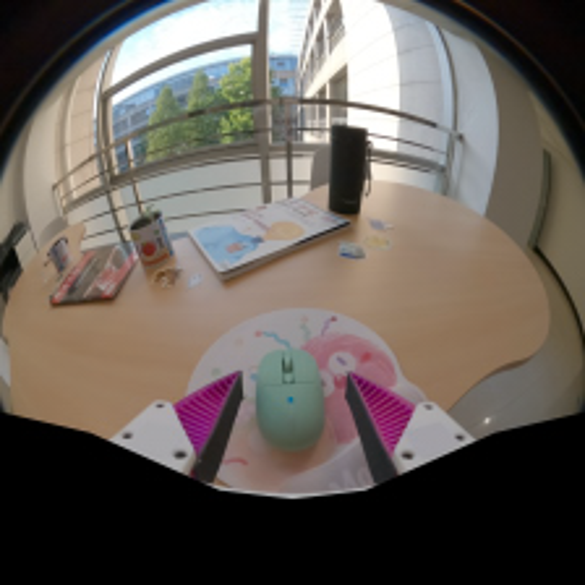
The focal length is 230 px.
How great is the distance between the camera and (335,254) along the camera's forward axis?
0.382 m

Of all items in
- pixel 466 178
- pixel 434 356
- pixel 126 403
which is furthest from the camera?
pixel 466 178

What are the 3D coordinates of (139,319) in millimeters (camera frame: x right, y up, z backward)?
(-223, -41, -277)

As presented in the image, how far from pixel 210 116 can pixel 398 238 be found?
158.4cm

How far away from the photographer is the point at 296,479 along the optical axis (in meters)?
0.138

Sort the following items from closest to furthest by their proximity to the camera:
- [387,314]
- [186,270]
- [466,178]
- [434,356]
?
[434,356]
[387,314]
[186,270]
[466,178]

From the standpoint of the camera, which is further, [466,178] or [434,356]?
[466,178]

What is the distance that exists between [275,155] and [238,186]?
367mm

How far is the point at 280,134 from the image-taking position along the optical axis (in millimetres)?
1319

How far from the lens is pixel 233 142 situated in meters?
1.360

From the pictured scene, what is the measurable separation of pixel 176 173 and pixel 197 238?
1.511m

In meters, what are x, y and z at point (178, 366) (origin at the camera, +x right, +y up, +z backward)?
(-0.130, -0.085, -0.227)

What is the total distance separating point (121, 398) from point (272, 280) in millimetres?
268

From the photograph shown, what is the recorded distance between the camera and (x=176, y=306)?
11.65 inches

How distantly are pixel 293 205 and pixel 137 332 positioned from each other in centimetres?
43.7

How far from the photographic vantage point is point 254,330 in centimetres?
26.4

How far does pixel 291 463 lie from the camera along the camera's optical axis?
0.501 ft

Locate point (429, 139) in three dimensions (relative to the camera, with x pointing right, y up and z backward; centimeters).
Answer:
(110.3, 122.7, -126.4)

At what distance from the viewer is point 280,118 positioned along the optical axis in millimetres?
1229

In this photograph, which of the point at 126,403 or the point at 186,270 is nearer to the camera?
the point at 126,403

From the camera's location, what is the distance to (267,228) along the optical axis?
43.4cm

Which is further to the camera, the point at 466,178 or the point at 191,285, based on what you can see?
the point at 466,178

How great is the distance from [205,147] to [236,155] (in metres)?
0.258
